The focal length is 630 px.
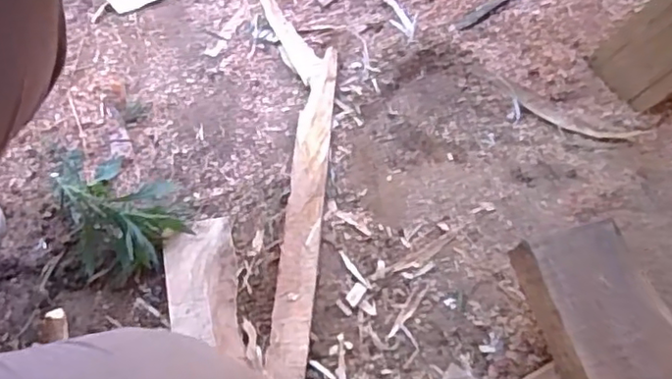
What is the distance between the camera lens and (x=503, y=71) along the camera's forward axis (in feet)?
3.185

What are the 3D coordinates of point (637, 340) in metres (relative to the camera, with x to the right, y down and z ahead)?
(0.303, 0.149, 0.688)

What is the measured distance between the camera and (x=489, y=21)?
1.008 meters

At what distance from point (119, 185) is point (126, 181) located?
1.2cm

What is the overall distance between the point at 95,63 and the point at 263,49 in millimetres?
282

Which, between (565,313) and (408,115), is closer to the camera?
(565,313)

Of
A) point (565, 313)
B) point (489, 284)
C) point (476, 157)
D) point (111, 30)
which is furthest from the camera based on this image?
point (111, 30)

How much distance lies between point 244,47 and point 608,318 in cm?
68.6

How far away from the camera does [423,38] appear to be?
3.347ft

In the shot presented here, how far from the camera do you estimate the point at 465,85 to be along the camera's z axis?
98.7 cm

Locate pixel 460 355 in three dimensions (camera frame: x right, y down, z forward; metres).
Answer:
(0.139, 0.188, 0.760)

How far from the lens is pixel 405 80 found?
3.328 feet

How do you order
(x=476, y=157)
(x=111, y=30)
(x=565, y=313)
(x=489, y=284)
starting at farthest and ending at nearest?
(x=111, y=30) > (x=476, y=157) > (x=489, y=284) > (x=565, y=313)

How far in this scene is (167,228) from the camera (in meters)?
0.796

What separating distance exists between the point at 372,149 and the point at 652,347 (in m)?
0.421

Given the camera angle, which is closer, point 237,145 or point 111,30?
point 237,145

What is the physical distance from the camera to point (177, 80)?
99.7cm

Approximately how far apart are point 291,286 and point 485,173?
30.7cm

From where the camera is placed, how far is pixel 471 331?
2.530 feet

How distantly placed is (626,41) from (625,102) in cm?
8.5

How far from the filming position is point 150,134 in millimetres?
908

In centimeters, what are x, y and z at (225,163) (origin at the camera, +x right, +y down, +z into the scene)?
(-16.3, -3.9, 90.0)
